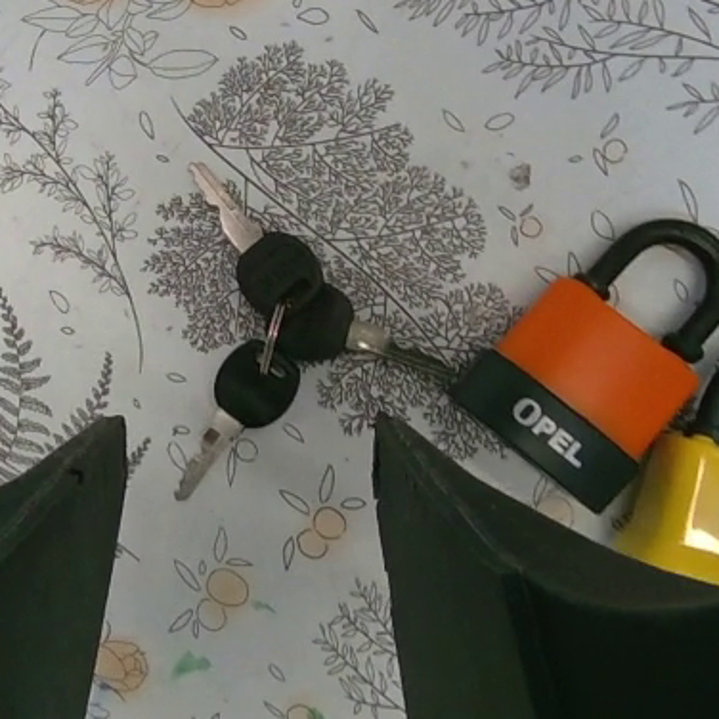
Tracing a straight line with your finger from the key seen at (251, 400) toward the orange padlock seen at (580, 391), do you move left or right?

right

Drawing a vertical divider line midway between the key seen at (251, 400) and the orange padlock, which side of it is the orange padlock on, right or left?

right

